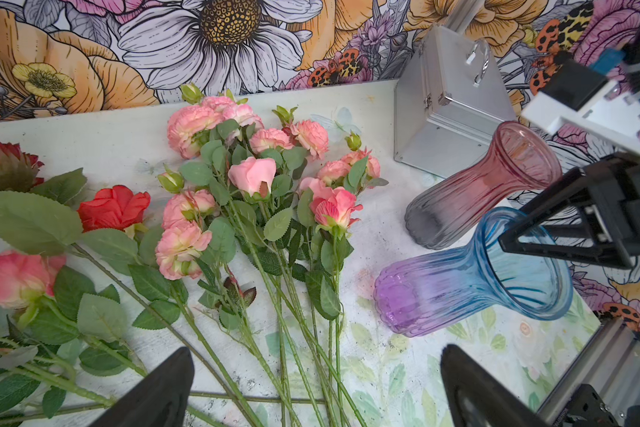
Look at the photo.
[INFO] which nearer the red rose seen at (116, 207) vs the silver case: red rose
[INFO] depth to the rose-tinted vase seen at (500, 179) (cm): 33
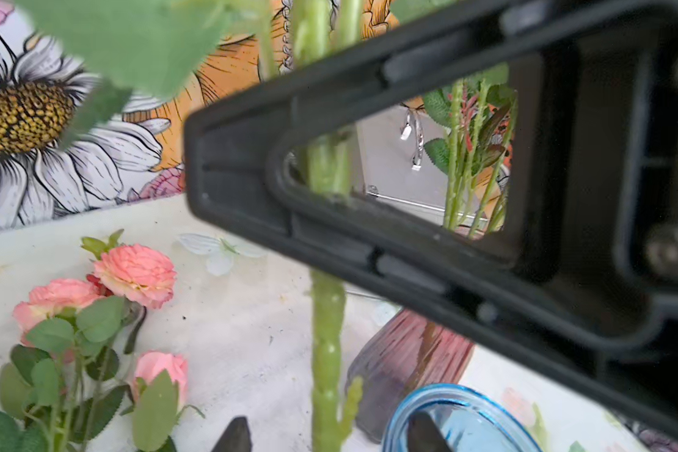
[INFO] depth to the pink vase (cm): 39
